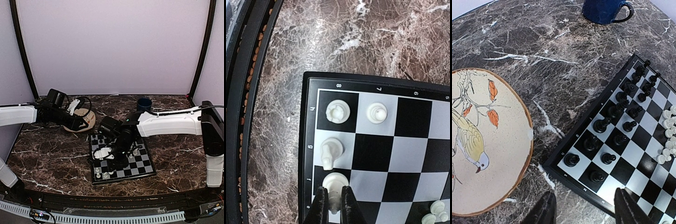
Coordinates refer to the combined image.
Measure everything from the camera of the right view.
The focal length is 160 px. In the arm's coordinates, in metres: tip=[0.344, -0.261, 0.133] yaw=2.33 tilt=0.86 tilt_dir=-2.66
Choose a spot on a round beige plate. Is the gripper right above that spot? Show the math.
Round beige plate: pixel (479, 145)
Where the gripper would land: (559, 186)
Error right in the image ≈ -0.111 m
Error up in the image ≈ 0.046 m
Image right, in the arm's axes = (cos(yaw), sin(yaw)) = (cos(2.33), sin(2.33)) = (-0.688, 0.725)
Image up, in the arm's axes = (-sin(yaw), cos(yaw)) = (-0.725, -0.688)
Move = error right * image right + error up * image up = -0.111 * (-0.688, 0.725) + 0.046 * (-0.725, -0.688) = (0.043, -0.112) m
Goal = tip + move = (0.344, -0.261) + (0.043, -0.112) = (0.387, -0.373) m
Length of the move = sqrt(0.043^2 + (-0.112)^2) = 0.120 m
Lined up (within 0.02 m)? 0.120 >= 0.02, so no
